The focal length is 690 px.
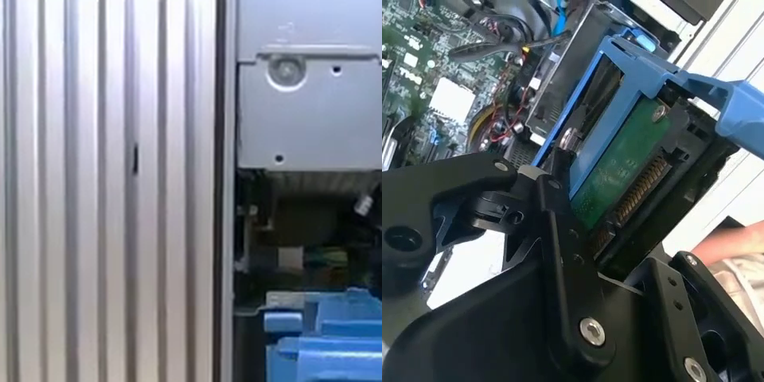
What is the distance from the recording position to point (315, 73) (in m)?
0.281

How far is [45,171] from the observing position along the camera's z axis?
466mm

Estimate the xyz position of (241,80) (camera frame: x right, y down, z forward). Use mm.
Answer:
(21, -44, 284)

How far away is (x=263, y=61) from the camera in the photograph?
0.283 metres

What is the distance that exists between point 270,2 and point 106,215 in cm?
21.3

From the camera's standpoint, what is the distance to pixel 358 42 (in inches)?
10.98

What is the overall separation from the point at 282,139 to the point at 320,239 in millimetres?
148

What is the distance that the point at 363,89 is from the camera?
0.278 m

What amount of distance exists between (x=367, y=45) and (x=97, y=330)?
0.261 meters

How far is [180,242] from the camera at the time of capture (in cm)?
44.7

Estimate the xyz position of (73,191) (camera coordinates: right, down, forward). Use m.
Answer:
(-0.074, 0.001, 0.462)

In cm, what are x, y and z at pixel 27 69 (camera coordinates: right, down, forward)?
(-10.3, -7.5, 47.2)

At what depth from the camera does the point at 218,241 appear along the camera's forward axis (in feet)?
0.908

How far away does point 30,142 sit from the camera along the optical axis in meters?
0.466

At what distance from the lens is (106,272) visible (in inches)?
17.83

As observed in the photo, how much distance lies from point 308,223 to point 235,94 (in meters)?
0.153

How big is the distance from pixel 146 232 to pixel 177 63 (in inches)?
4.36

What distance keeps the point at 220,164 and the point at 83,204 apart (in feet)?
0.645
